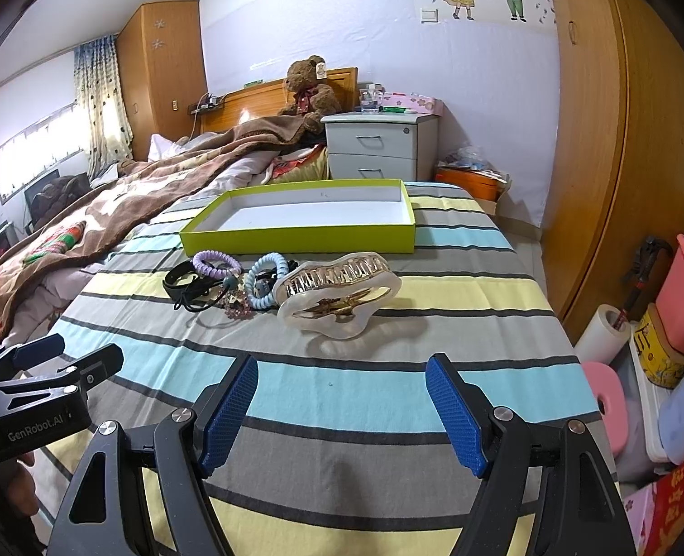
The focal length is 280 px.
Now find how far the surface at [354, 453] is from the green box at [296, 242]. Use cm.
~21.8 centimeters
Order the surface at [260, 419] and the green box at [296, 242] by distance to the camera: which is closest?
the surface at [260, 419]
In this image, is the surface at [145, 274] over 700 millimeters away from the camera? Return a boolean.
false
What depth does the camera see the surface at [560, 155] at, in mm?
~848 millimeters
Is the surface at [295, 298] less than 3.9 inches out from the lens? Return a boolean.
false
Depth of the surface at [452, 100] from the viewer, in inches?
~44.3 inches
